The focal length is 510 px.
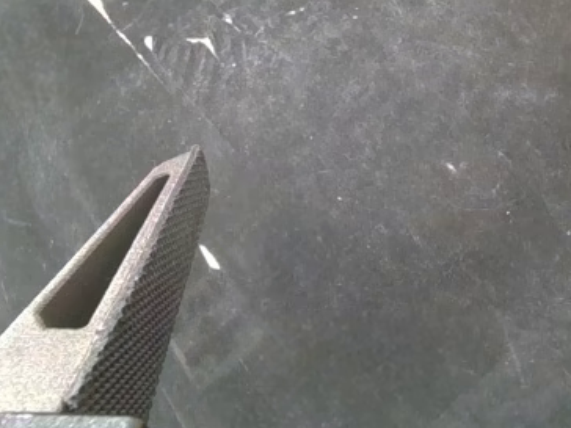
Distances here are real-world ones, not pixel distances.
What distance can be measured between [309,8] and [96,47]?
154 millimetres

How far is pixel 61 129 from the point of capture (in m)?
0.352

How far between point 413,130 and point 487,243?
0.219 feet

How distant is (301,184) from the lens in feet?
0.884

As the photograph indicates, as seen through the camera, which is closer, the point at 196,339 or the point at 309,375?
the point at 309,375

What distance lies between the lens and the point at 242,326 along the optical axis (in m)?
0.269

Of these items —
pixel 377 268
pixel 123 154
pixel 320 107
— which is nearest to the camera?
pixel 377 268

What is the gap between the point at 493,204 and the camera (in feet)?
0.734

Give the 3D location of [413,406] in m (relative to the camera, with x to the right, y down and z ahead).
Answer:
(0.057, 0.086, 0.224)

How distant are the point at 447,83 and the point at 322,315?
13.1cm

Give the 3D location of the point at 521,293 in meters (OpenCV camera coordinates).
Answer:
(0.103, 0.035, 0.212)

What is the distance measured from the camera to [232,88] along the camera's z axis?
30.1 cm

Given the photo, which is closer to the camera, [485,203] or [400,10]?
[485,203]

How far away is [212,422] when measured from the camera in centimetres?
26.6

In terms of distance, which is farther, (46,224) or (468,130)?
(46,224)

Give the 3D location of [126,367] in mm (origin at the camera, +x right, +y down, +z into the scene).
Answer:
(-27, 26, 93)

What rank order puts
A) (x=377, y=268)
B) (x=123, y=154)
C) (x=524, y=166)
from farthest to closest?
(x=123, y=154)
(x=377, y=268)
(x=524, y=166)

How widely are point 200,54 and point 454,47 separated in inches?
6.05

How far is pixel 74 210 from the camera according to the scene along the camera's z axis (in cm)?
33.3

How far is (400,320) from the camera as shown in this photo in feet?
0.767

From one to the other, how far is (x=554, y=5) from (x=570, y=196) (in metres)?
0.095

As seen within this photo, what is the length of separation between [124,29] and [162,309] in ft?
0.949

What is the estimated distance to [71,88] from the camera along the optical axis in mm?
356
